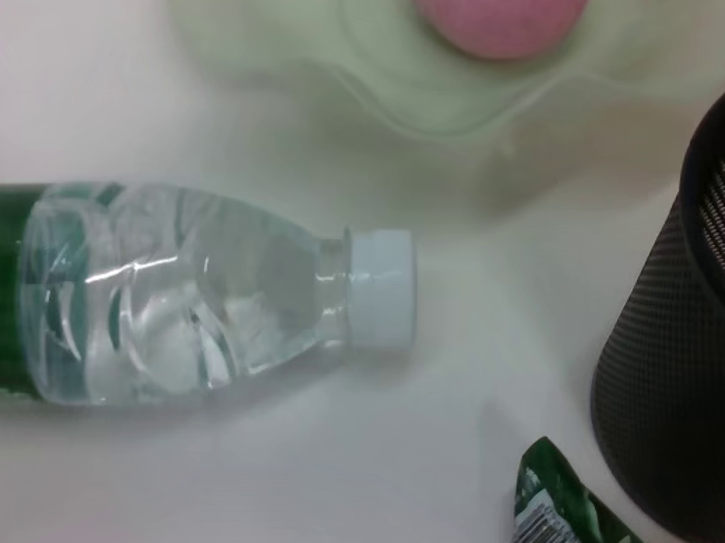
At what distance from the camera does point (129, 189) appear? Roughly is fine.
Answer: Depth: 226 mm.
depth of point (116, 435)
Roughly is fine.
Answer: Estimated at 250 mm.
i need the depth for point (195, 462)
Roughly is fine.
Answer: It's roughly 244 mm from the lens.
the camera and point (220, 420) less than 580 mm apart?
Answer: yes
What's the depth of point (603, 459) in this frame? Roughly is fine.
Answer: The depth is 238 mm.
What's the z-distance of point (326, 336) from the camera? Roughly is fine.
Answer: 227 mm, roughly.
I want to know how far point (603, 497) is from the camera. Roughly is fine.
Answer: Maybe 233 mm.
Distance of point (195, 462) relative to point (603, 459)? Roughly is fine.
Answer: Roughly 116 mm in a straight line.
